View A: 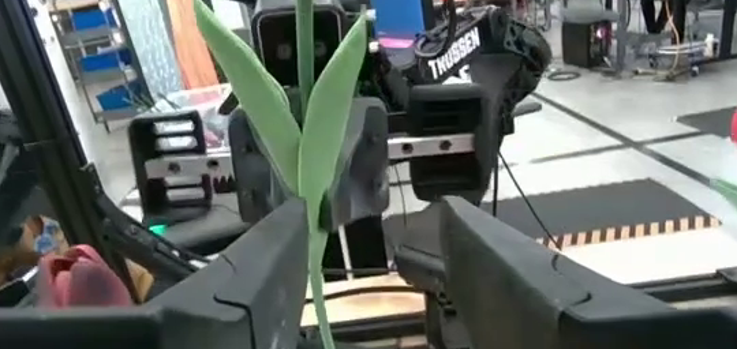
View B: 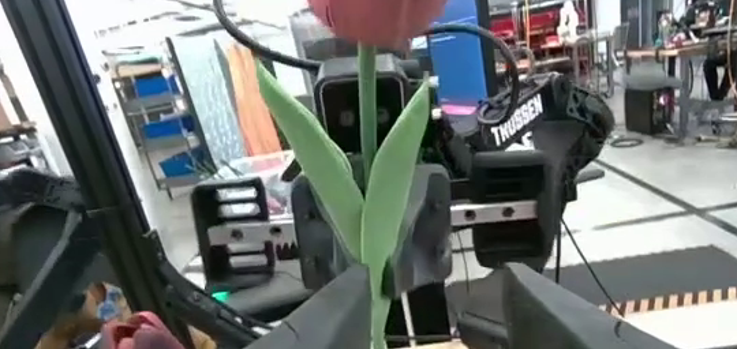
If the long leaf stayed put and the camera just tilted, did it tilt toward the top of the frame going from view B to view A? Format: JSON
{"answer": "no"}
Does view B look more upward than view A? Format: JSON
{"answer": "yes"}
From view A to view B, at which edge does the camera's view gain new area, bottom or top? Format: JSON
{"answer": "top"}
